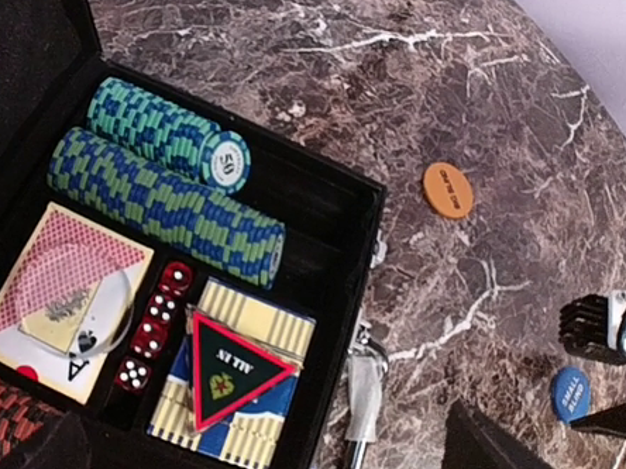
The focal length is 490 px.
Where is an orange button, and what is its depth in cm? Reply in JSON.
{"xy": [446, 188], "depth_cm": 36.9}
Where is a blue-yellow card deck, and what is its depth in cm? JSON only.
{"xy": [243, 441], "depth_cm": 22.3}
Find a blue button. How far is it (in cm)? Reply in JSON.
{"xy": [571, 395], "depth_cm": 31.1}
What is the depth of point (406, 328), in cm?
30.5
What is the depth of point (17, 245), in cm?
23.5
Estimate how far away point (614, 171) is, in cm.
47.3
